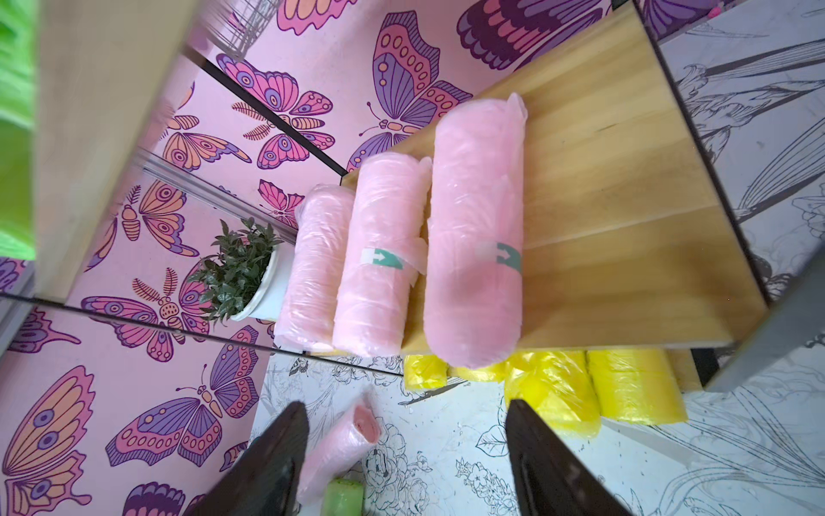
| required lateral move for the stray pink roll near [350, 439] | left |
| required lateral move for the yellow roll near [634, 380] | right |
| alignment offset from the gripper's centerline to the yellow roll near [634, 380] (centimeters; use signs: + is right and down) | (16.6, 8.4) |
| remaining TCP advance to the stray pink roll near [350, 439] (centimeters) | 16.8 |
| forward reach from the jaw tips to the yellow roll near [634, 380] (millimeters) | 89 |
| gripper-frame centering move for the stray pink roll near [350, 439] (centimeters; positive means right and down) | (-7.1, 27.4) |
